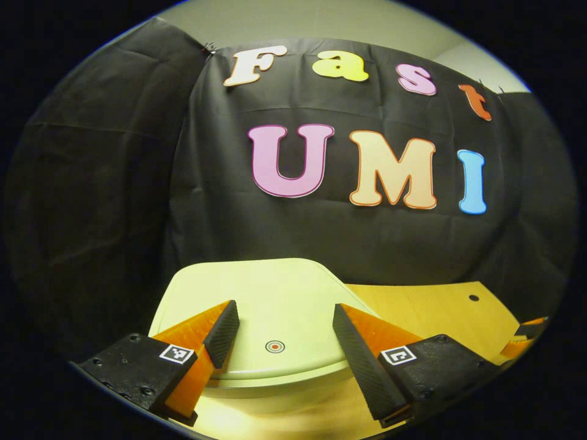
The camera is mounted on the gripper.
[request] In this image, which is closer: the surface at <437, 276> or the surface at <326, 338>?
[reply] The surface at <326, 338> is closer.
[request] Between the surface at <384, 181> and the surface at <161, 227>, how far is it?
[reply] Roughly 895 millimeters.
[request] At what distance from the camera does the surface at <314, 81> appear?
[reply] The camera is 567 millimeters from the surface at <314, 81>.
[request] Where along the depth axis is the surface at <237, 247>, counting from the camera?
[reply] 739 millimeters from the camera.
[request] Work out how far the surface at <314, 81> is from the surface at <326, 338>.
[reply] My estimate is 846 millimeters.
